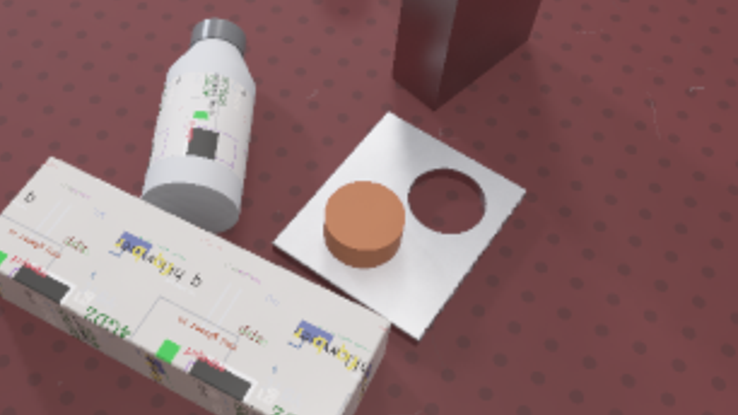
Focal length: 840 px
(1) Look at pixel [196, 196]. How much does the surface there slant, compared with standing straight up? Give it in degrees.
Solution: 1
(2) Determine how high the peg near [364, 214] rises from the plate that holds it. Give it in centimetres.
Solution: 2
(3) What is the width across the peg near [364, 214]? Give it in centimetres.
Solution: 4
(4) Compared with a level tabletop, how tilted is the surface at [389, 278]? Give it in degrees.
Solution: 2
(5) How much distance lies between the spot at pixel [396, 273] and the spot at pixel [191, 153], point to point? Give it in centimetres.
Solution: 11
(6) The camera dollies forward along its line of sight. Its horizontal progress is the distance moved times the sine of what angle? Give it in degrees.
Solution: 32
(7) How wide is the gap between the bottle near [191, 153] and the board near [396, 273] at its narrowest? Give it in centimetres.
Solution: 2
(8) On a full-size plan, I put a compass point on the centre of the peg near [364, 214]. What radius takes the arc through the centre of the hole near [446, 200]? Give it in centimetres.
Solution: 5
